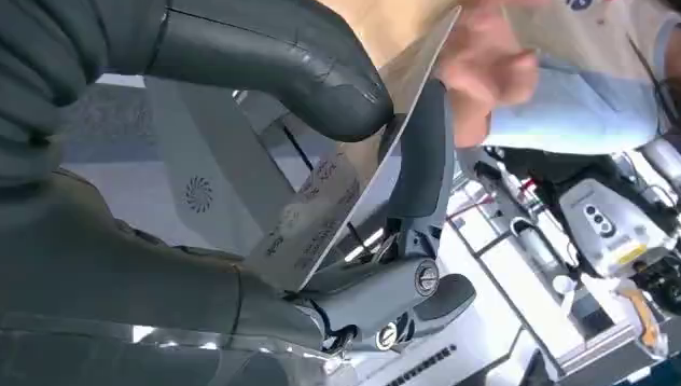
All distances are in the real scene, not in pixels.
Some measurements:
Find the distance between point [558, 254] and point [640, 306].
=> Approx. 0.36 metres
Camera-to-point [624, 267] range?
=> Approx. 1.67 metres
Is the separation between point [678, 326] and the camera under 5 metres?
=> Yes
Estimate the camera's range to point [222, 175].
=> Approx. 1.16 metres
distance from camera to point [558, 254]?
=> Approx. 1.90 metres
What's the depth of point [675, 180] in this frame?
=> Approx. 1.51 metres
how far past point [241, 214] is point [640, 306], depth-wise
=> Approx. 0.50 metres
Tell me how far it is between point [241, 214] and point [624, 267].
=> Approx. 1.42 metres
